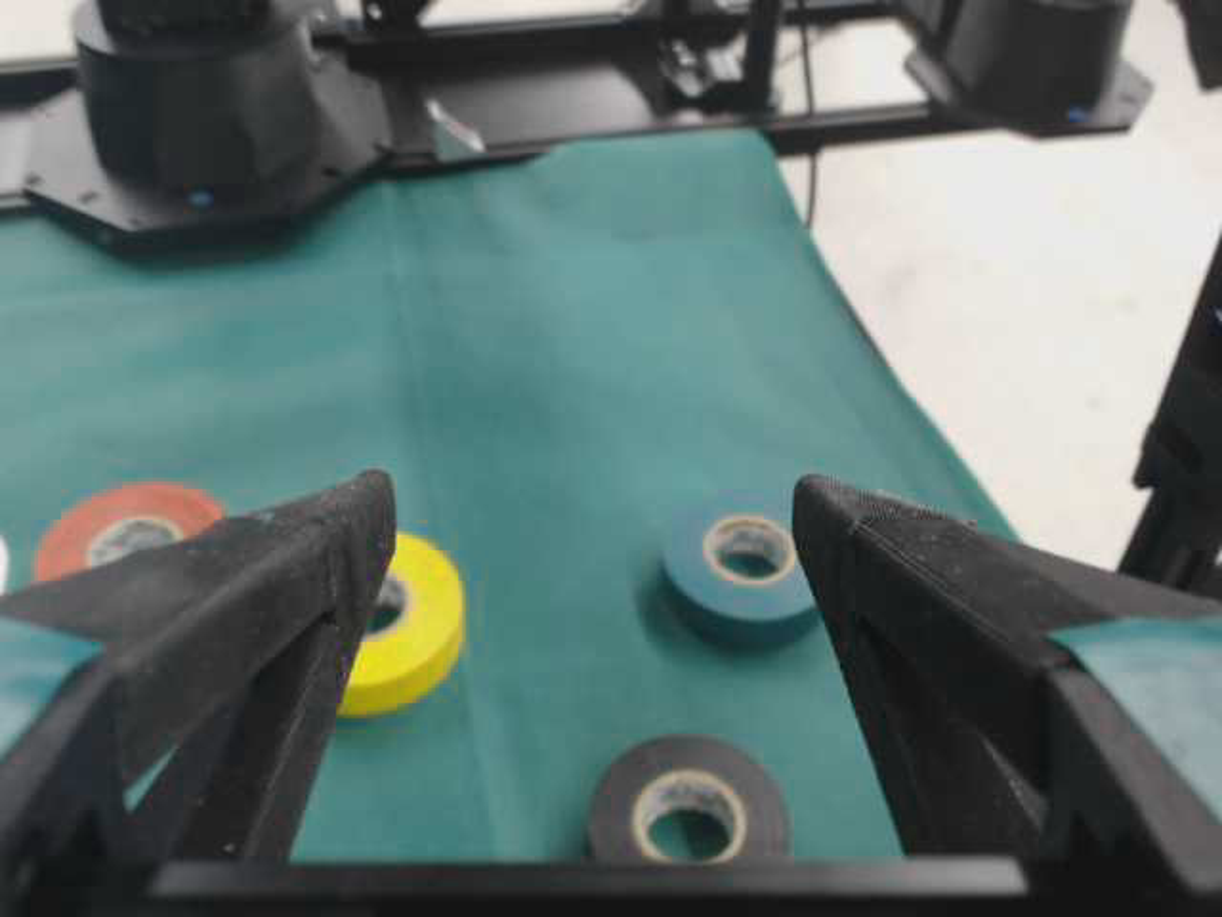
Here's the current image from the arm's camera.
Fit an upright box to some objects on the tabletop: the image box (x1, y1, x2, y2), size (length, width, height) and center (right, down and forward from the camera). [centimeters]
- black tape roll: [588, 736, 790, 864], [6.5, 4.3, 2.1], [2.4, 12.0, 41.5] cm

